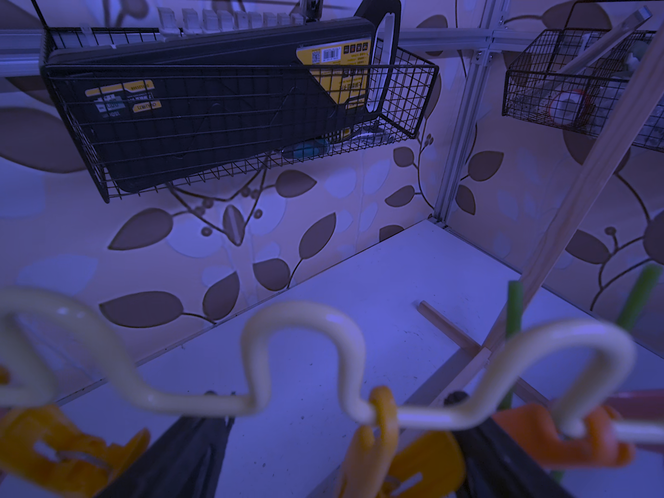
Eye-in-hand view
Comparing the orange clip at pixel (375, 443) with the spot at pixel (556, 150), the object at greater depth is the spot at pixel (556, 150).
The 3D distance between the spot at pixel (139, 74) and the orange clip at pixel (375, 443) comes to 24 centimetres.
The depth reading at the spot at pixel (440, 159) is 74 centimetres.
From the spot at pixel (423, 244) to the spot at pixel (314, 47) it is 56 centimetres.
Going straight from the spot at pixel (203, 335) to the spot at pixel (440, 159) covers 69 centimetres.
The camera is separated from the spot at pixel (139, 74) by 18 centimetres.
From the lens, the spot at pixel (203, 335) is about 51 centimetres away.
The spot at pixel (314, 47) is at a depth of 24 centimetres.
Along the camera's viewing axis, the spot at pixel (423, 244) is 72 centimetres out.
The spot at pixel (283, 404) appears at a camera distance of 42 centimetres.
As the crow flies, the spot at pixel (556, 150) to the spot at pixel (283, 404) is 71 centimetres.
